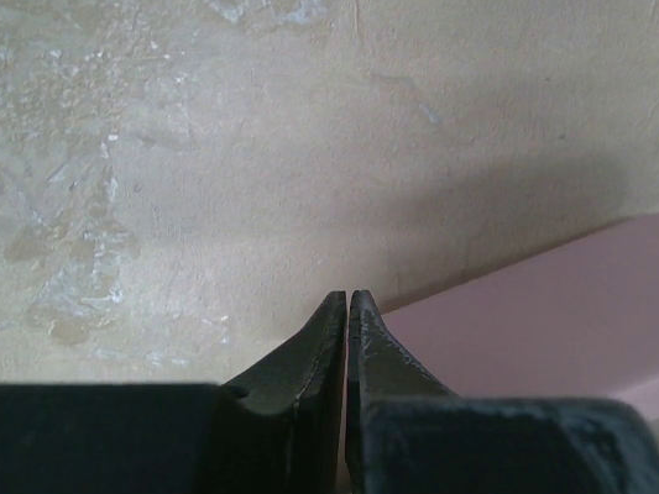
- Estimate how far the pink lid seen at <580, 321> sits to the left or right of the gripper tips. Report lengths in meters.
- 0.075 meters to the right
